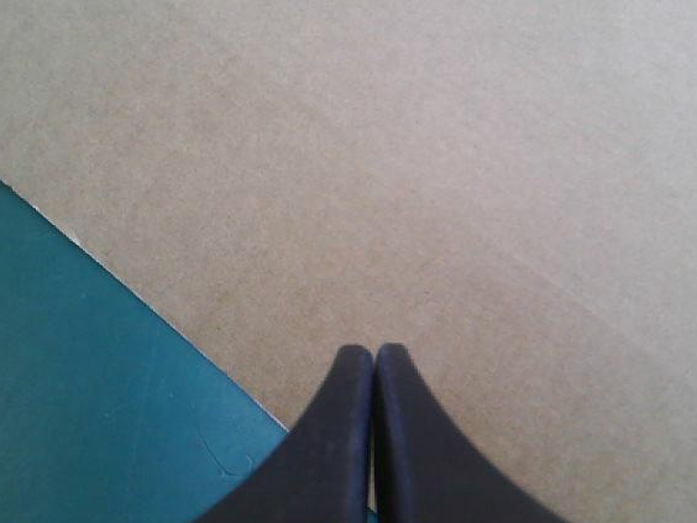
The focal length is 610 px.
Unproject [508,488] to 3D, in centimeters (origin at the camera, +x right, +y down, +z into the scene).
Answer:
(1.9, 2.7, 7.4)

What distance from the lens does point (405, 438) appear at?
86mm

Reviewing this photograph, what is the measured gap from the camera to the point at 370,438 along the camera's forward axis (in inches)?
3.90

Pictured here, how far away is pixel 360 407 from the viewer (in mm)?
95

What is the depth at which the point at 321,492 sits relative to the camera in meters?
0.073

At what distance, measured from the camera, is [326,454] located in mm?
82

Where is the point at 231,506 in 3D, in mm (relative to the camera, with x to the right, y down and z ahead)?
(-13, 27, 70)

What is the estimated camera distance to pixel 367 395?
10.0cm

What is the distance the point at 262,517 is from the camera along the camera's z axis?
6.7cm

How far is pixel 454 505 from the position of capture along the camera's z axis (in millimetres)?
69

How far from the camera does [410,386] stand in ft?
0.331

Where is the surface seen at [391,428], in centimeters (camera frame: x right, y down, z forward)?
(0.6, 2.4, 9.0)
